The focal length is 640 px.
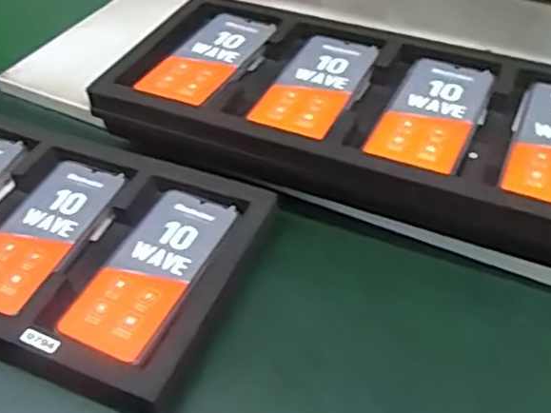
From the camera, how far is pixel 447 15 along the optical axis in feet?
2.724

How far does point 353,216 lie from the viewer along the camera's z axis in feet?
1.895

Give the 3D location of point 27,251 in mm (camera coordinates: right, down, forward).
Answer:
(-213, 39, 541)

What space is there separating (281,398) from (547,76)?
0.393 m

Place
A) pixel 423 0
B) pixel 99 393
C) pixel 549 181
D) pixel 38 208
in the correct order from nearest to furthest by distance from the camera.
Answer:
pixel 99 393, pixel 549 181, pixel 38 208, pixel 423 0

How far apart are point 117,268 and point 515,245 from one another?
32.4 centimetres

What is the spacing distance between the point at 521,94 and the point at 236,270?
1.060 ft

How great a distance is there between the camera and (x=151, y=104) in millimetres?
582

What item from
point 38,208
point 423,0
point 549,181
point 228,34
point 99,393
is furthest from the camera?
point 423,0

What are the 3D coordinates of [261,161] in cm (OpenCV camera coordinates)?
(-1.3, -4.0, 56.5)

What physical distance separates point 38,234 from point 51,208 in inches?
1.24

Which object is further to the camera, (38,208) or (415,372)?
(38,208)

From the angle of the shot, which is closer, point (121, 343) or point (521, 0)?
point (121, 343)

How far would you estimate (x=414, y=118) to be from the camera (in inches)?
22.81

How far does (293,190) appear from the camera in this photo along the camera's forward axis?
583 mm

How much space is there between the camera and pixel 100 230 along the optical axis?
1.866 ft

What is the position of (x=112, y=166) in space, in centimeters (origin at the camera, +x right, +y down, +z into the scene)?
(-15.6, -3.9, 60.7)

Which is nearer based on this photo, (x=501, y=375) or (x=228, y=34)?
(x=501, y=375)

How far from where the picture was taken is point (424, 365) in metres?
0.484

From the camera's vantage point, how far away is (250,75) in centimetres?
66.0

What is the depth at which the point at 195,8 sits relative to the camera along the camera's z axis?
0.711 metres

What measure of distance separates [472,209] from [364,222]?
0.105 metres

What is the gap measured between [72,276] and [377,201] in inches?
10.50
